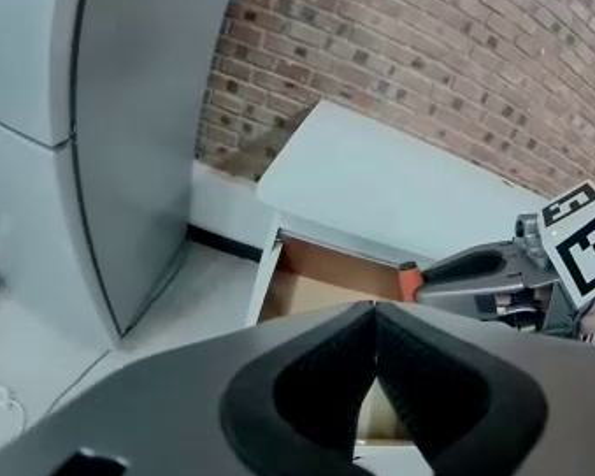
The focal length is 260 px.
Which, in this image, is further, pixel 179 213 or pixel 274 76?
pixel 179 213

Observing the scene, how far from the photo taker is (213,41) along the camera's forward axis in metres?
0.64

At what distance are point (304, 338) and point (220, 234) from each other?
1113 millimetres

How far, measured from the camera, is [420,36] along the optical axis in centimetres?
57.8

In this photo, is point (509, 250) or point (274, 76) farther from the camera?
point (274, 76)

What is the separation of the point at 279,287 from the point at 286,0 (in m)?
0.78

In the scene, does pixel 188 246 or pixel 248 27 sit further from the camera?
pixel 188 246

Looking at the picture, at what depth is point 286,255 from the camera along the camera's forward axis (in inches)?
19.96

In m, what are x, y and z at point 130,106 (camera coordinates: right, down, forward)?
(-0.357, -0.244, 0.485)

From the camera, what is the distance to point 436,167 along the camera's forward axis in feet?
2.11

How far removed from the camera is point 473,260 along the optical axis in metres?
0.24

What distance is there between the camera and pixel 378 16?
573 mm

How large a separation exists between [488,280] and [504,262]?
3.0cm

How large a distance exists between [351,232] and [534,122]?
0.93 m

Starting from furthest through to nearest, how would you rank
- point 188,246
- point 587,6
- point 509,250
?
point 188,246 → point 587,6 → point 509,250

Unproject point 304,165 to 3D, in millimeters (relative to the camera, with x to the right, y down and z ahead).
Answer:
(8, -112, 410)

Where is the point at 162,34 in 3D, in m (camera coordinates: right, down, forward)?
(-0.309, -0.392, 0.444)

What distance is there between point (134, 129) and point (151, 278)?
0.57 meters

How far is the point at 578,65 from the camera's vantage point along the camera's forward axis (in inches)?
18.13

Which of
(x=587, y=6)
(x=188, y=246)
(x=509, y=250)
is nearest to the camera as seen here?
(x=509, y=250)

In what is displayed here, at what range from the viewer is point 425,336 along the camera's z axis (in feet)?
0.25

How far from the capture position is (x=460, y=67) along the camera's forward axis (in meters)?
0.60

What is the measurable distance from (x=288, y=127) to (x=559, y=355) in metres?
0.91
